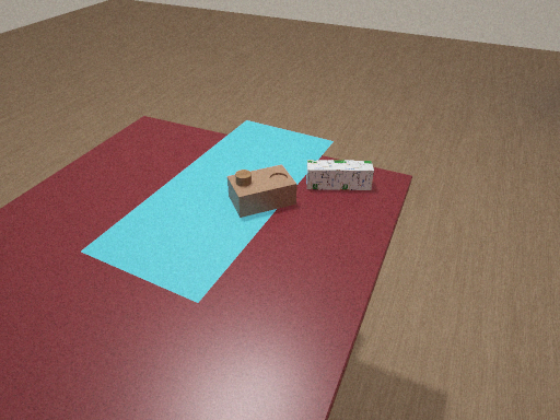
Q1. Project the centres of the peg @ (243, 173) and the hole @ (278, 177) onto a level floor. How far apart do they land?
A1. 3 in

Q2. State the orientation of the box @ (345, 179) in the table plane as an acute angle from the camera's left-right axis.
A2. 1 deg

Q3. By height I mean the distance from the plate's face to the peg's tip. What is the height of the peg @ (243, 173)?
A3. 1 in

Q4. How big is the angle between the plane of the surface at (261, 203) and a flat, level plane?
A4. 90 deg

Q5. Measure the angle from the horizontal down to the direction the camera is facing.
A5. 38 deg

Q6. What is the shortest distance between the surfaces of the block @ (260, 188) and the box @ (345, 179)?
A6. 2 in

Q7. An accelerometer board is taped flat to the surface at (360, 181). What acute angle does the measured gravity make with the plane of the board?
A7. 0 deg

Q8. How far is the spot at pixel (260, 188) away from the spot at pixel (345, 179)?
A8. 8 in

